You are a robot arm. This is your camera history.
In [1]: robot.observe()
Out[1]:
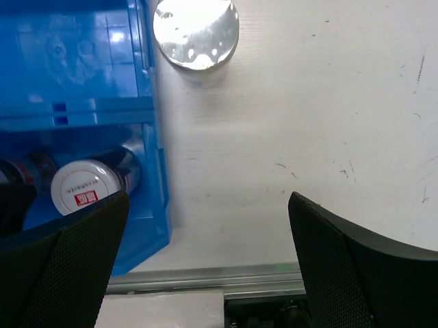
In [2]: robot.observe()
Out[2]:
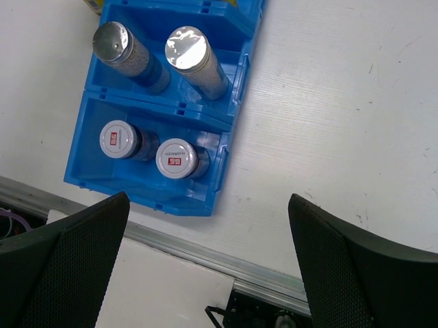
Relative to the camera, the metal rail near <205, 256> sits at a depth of 490 millimetres.
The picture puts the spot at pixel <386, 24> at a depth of 432 millimetres.
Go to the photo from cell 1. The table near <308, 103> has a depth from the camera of 335 millimetres.
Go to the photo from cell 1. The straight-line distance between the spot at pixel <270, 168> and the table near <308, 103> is 94 millimetres.
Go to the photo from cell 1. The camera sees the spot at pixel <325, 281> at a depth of 97 millimetres.
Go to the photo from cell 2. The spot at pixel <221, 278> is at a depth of 476 millimetres.
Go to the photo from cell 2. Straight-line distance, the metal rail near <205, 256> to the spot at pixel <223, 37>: 383 millimetres.
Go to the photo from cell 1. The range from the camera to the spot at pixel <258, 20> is 314 millimetres.
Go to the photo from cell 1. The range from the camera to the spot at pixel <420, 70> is 332 millimetres.
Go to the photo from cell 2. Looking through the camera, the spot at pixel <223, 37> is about 444 millimetres away.
